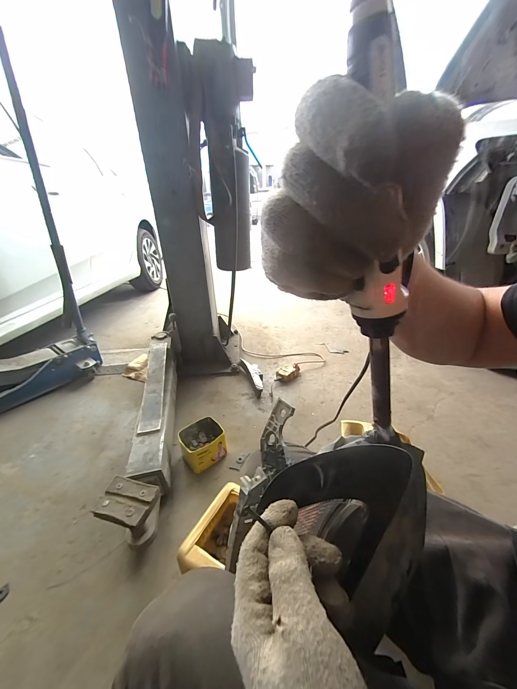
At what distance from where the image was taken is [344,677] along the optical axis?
0.138 m

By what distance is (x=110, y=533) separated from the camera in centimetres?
67.3

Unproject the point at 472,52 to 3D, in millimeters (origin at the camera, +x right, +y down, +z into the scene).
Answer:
(1088, -1487, 1335)

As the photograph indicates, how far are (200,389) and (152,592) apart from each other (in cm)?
74.1

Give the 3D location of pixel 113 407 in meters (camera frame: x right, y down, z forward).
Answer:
(-0.638, 0.278, 1.155)

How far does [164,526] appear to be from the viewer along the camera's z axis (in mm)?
685

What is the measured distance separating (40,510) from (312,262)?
101.3 centimetres

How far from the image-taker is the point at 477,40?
4.264ft

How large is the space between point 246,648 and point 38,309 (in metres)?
1.651

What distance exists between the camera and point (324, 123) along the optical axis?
9.4 centimetres

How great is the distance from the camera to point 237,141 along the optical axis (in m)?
1.091

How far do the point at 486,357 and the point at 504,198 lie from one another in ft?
4.035

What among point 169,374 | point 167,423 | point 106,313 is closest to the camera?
point 167,423

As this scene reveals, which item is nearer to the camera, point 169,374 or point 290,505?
point 290,505

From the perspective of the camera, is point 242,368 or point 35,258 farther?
point 35,258

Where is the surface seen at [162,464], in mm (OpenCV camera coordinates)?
(-277, 345, 756)

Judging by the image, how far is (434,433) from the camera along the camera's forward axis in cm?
92.7

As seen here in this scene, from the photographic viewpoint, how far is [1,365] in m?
1.144

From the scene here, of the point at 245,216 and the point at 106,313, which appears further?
the point at 106,313

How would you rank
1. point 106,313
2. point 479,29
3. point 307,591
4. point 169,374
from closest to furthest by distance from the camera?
point 307,591 → point 169,374 → point 479,29 → point 106,313

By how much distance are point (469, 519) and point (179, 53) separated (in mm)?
1456

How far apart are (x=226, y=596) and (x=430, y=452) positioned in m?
0.871

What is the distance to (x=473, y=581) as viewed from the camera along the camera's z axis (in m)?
0.242
